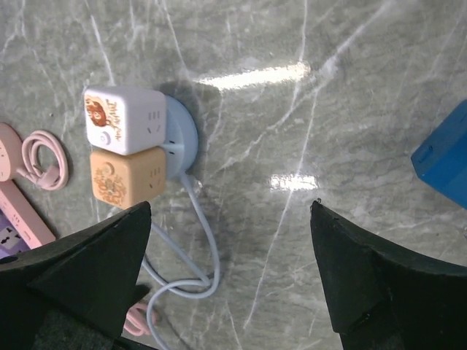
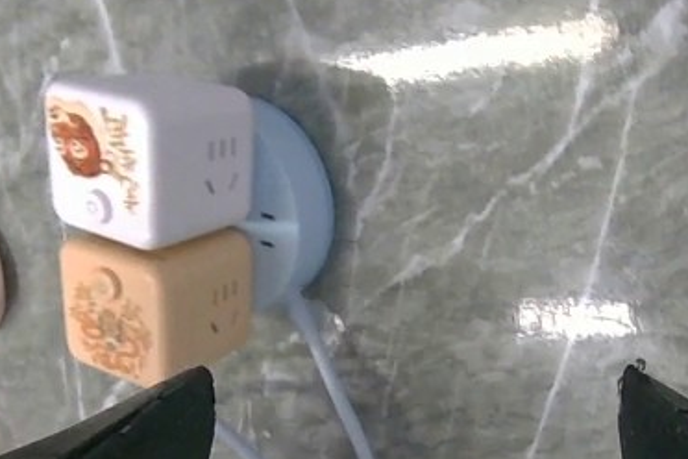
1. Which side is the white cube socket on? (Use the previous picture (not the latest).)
left
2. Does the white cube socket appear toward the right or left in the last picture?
left
